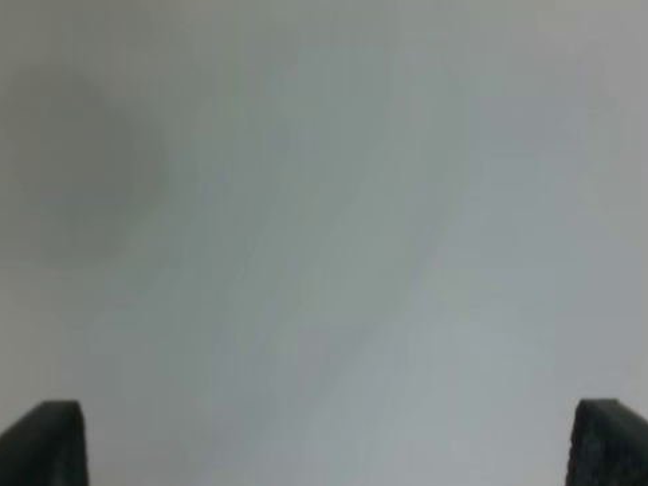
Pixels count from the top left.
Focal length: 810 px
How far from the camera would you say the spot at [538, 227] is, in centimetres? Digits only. 30.0
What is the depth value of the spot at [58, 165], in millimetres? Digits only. 264
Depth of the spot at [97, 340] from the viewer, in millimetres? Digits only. 272
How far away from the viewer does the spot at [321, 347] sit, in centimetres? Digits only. 28.8
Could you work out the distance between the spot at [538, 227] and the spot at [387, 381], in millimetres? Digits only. 79
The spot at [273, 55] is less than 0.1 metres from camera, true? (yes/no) No
